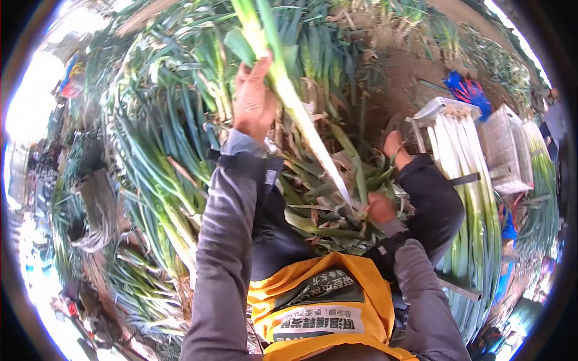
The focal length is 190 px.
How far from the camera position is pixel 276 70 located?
27.0 centimetres

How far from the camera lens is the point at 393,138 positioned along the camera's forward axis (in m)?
0.70

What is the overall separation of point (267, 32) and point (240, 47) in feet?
0.18

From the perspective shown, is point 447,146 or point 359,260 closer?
point 359,260

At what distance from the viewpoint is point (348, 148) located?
0.68 metres

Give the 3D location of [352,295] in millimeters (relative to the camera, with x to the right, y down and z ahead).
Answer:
(148, 266, 347)

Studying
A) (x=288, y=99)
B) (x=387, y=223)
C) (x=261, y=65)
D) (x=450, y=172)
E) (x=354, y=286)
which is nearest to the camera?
(x=261, y=65)

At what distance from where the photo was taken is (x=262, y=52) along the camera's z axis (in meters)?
0.24

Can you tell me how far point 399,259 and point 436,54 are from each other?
59.81 inches

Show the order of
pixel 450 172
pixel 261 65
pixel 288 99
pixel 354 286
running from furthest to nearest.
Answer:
pixel 450 172 > pixel 354 286 > pixel 288 99 > pixel 261 65

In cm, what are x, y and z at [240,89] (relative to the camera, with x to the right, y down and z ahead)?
(-7.7, -14.5, 26.6)

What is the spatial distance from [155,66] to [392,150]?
1.30m

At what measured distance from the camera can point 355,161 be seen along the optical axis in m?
0.66

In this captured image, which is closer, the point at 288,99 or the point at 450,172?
the point at 288,99

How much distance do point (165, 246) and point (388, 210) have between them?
0.88 metres

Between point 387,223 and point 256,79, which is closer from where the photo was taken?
point 256,79

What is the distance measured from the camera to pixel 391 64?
2.885ft

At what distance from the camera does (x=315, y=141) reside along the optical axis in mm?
393

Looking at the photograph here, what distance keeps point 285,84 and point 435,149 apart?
63.1cm

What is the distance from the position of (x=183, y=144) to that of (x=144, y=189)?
26.9cm

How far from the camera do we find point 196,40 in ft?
2.14

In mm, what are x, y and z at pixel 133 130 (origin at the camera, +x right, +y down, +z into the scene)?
(-687, -216, 582)

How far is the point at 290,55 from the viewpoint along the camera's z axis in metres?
0.28
